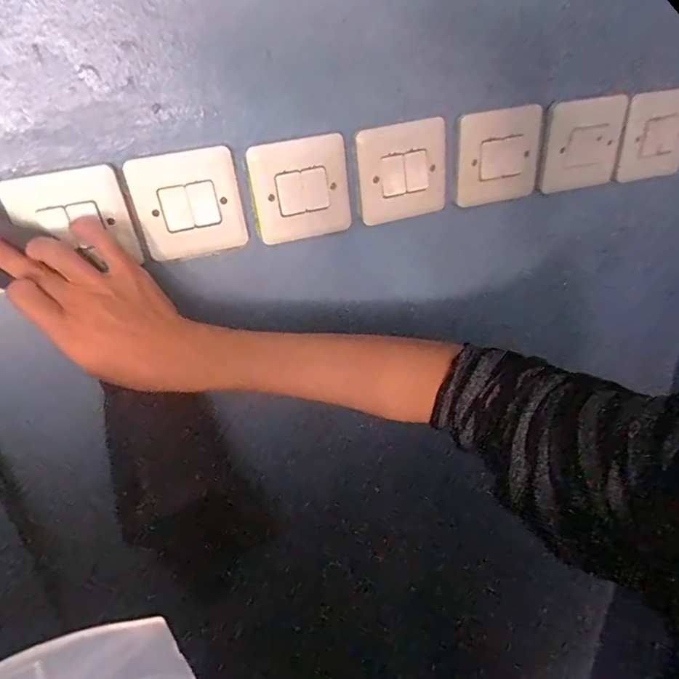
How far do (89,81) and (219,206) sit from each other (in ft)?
0.38

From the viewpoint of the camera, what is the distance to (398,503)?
396 mm

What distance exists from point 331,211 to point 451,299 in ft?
0.77

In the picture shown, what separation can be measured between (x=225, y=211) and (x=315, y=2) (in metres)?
0.16

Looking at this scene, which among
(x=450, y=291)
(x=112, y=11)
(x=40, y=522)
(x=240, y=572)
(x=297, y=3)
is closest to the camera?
(x=112, y=11)

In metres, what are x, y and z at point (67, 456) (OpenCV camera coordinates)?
(-0.257, 0.110, 0.461)

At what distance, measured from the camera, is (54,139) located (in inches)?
13.55

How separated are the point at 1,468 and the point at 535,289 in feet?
1.89

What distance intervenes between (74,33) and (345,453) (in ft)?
1.18

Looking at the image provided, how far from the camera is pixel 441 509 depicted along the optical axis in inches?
14.95

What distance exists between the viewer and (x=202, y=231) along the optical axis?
39.0 centimetres

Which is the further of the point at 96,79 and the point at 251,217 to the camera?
the point at 251,217

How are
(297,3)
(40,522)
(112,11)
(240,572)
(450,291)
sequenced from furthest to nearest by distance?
(450,291), (40,522), (240,572), (297,3), (112,11)

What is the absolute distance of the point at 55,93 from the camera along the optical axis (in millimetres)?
332

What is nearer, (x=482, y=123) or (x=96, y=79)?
(x=96, y=79)

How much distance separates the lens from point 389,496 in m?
0.40

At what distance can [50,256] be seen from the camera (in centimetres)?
33.8

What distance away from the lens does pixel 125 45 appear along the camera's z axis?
0.33 meters

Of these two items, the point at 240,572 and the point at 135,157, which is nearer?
the point at 135,157

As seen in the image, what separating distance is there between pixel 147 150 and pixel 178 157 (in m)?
0.03

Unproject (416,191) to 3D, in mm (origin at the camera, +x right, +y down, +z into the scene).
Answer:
(67, -129, 424)

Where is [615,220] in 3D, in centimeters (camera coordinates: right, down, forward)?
(29.5, -12.7, 52.1)

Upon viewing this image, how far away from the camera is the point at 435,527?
0.38m
